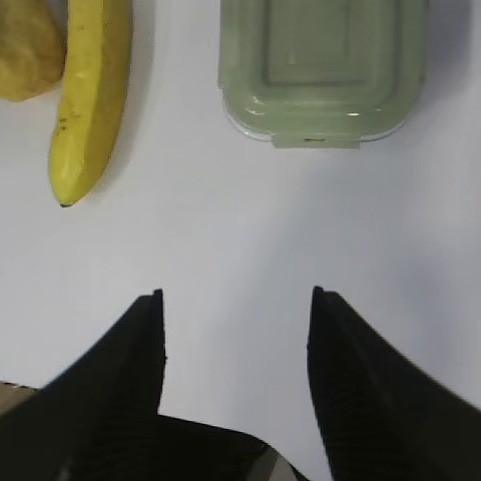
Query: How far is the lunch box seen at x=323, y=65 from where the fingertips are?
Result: 16.8 centimeters
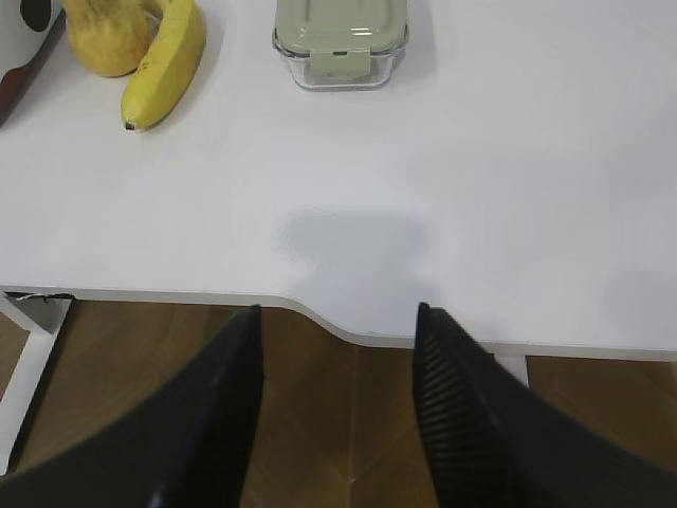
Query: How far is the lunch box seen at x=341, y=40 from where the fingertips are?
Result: 32.0 centimeters
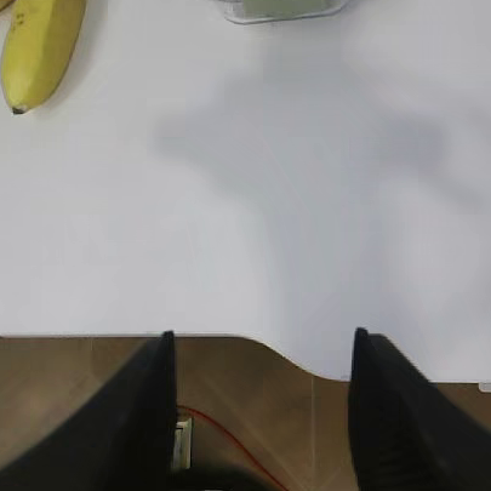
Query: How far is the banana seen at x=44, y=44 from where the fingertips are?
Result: 30.6 centimeters
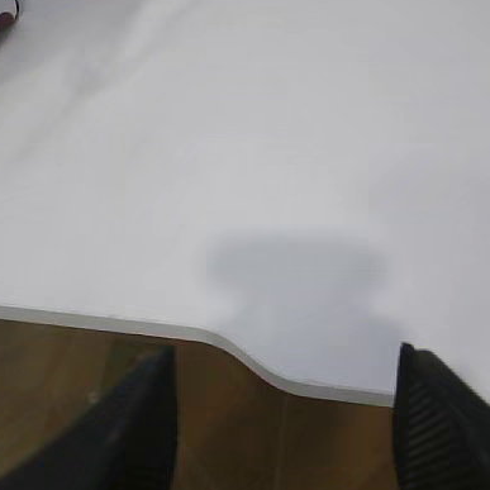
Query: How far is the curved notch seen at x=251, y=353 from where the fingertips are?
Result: 21.6 centimeters
